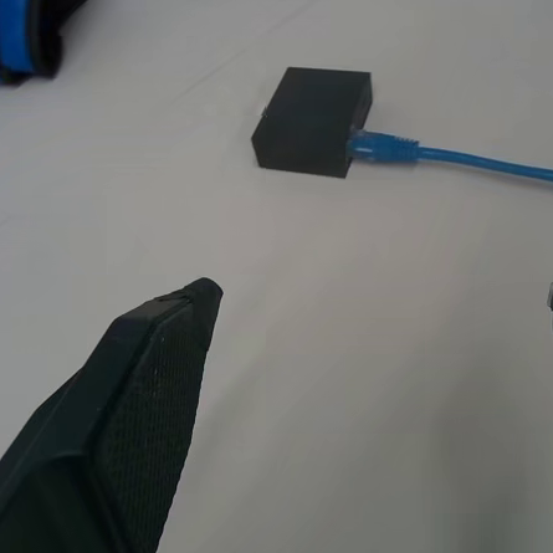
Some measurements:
Prompt: Is the width of the small black box seen at column 316, row 108 above 27 millimeters? Write 1 for yes and 0 for no.
Response: 1

Prompt: Guess how far the small black box seen at column 316, row 108 is from the lens. [mm] Roughly is fine. Answer in a sentence.
Response: The camera is 217 millimeters from the small black box seen at column 316, row 108.

